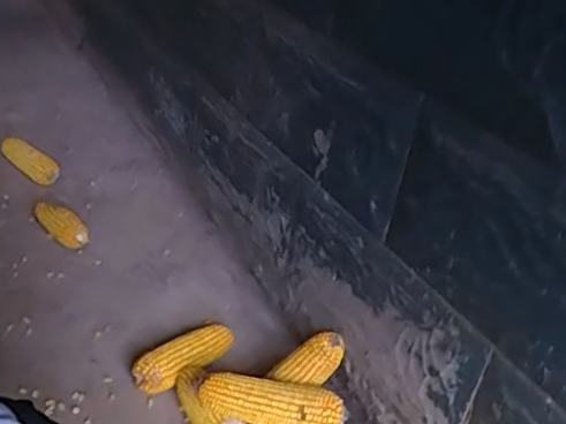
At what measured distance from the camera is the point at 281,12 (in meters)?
0.854

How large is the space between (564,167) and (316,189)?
1.257 ft

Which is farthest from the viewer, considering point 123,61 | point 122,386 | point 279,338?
point 123,61

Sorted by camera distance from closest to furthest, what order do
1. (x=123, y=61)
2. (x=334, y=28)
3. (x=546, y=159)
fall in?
(x=546, y=159)
(x=334, y=28)
(x=123, y=61)

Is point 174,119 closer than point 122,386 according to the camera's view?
No

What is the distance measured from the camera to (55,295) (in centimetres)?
110.7

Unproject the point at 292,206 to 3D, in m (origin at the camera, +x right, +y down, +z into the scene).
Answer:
(0.014, -0.008, 0.946)

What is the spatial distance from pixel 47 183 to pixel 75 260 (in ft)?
0.861

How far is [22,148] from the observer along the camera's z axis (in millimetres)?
1428

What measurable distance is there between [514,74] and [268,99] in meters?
0.436

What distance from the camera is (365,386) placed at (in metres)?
0.864

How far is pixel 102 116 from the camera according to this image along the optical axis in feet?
5.483

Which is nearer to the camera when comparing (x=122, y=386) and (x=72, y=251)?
(x=122, y=386)

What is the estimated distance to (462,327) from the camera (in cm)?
68.1

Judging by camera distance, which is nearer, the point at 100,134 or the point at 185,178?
the point at 185,178

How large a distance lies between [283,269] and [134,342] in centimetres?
25.5

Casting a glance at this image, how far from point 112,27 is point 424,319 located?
1157 millimetres

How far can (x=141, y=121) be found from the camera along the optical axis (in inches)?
60.69

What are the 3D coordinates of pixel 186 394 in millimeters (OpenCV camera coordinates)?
(-133, 251, 889)

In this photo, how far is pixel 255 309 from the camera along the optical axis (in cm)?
112.5

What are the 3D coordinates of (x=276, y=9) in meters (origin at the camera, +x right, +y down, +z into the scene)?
(-0.009, -0.270, 0.861)

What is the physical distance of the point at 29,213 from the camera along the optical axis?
4.234 feet

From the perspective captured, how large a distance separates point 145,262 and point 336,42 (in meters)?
0.615
